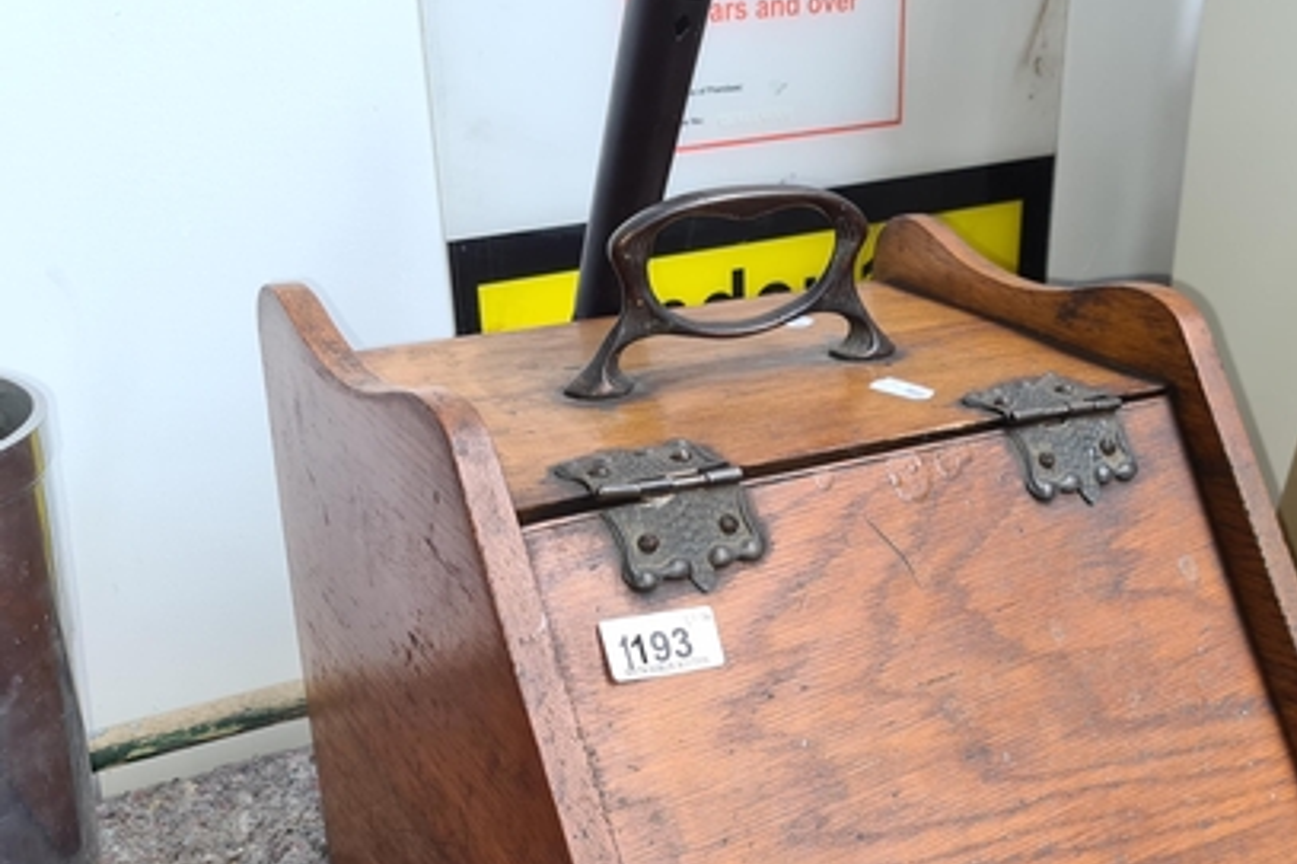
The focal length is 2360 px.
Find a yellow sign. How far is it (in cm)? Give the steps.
Location: (740, 272)
Edges: (485, 310), (1021, 227)
Span in pixels = √((1021 - 485)² + (310 - 227)²) = 542 px
Physical span ≈ 25.2 cm
Distance = focal length · physical span / span in pixels = 2360 · 25.2 / 542 = 109.7 cm
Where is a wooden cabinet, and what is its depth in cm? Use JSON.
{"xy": [836, 792], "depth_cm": 75.8}
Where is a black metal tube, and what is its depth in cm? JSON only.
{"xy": [642, 109], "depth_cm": 87.1}
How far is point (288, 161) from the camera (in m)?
0.977
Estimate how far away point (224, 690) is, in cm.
108.0
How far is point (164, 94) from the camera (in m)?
0.937
